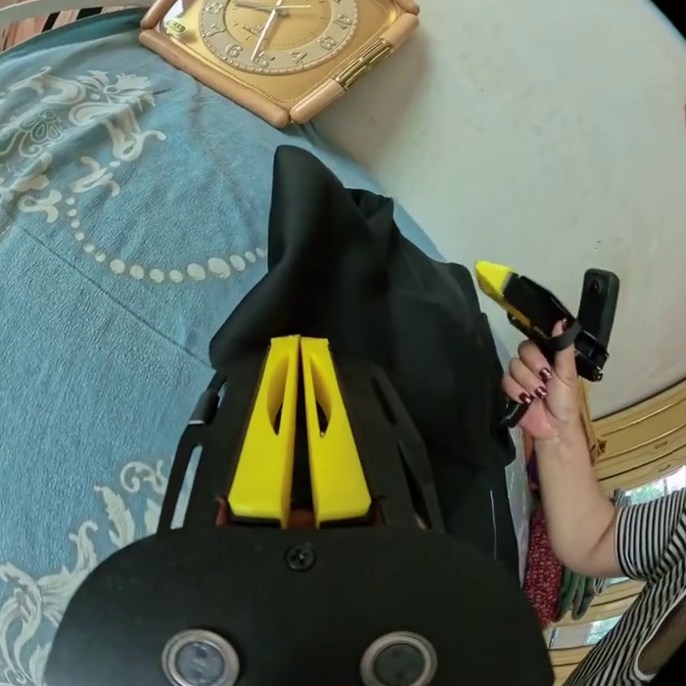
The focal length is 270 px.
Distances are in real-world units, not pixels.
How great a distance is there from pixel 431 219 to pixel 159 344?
83.3cm

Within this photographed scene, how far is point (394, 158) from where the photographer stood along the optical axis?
65.7 cm

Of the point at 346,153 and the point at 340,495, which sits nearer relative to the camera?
the point at 340,495

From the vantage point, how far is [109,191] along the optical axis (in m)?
0.18

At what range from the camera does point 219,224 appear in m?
0.27

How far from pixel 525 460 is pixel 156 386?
53.04 inches

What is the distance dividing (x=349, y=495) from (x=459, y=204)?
34.79 inches

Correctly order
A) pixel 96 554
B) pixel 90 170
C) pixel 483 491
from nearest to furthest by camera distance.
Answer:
pixel 96 554 → pixel 90 170 → pixel 483 491

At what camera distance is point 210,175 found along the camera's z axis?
283mm

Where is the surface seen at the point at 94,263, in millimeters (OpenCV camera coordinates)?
(-199, -68, 158)

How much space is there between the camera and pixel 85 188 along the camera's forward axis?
162mm

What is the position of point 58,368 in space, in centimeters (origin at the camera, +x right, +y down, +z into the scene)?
(-19.3, 1.6, 12.1)

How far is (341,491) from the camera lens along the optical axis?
0.211ft

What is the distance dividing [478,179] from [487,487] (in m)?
0.80

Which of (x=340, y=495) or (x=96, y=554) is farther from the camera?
(x=96, y=554)

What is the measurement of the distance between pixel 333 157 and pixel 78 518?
2.368 ft

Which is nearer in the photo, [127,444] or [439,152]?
[127,444]

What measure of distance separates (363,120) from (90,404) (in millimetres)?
797

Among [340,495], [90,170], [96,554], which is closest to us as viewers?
[340,495]

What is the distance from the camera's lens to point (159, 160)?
0.765 feet

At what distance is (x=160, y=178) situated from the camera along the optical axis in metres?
0.23

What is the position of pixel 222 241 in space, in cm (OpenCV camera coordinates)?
(-12.6, -11.1, 26.4)

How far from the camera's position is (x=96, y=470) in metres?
0.12
